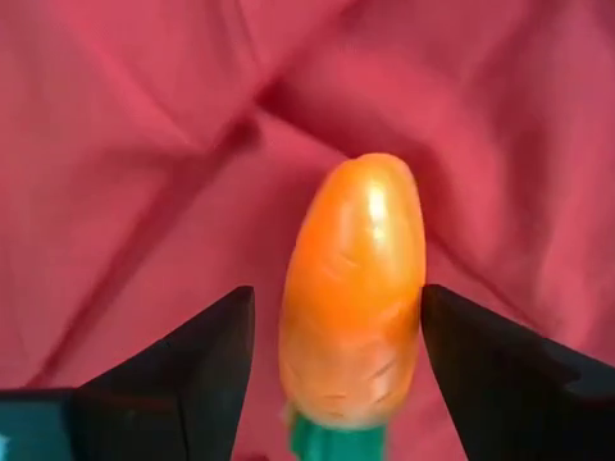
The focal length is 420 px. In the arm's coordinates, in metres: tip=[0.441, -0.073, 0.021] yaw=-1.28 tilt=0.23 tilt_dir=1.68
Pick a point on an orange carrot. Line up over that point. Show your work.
Orange carrot: pixel (354, 288)
Spot straight below the gripper: (343, 301)
Error right in the picture ≈ 0.004 m
Error up in the picture ≈ 0.008 m
Picture right, in the arm's axes = (cos(yaw), sin(yaw)) = (cos(-1.28), sin(-1.28)) = (0.287, -0.958)
Picture up, in the arm's axes = (-sin(yaw), cos(yaw)) = (0.958, 0.287)
Move = error right × picture right + error up × picture up = 0.004 × (0.287, -0.958) + 0.008 × (0.958, 0.287) = (0.009, -0.002) m
New position = tip + move = (0.441, -0.073) + (0.009, -0.002) = (0.450, -0.075) m
Distance to move = √(0.009² + (-0.002)²) = 0.009 m
Already lined up (within 0.02 m)? 0.009 < 0.02, so yes
